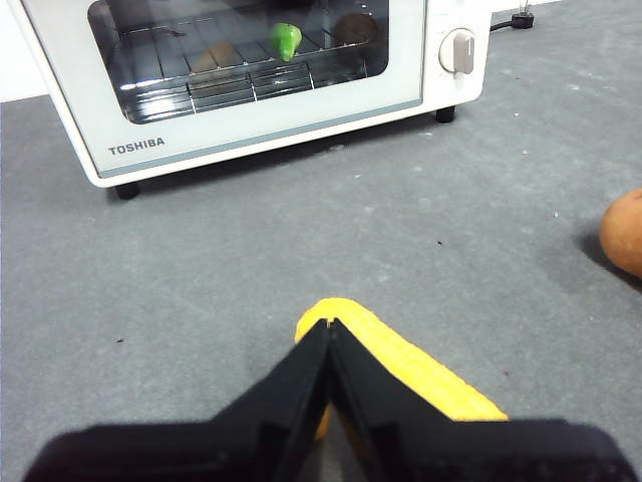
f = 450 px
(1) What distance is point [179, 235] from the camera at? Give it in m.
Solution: 0.358 metres
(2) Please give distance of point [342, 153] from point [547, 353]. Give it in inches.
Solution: 10.4 inches
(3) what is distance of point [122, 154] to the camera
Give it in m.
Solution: 0.363 metres
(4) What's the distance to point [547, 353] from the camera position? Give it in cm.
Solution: 24.7 centimetres
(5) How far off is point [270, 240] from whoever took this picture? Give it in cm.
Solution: 34.3 centimetres
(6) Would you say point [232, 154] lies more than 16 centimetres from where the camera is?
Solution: yes
